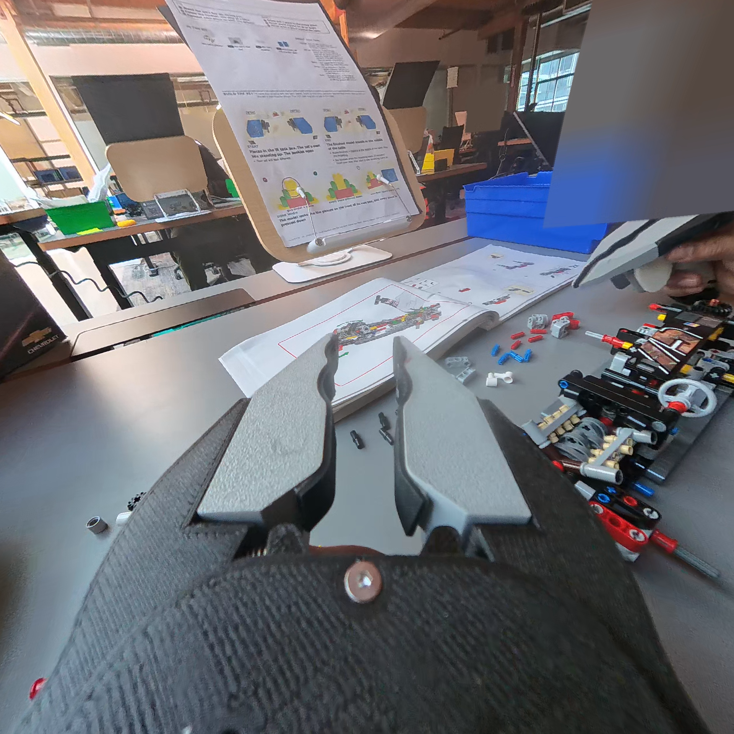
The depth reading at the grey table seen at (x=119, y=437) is 269 mm.
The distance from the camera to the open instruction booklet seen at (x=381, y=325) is 363 mm.
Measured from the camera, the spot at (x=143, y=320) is 495 mm away.
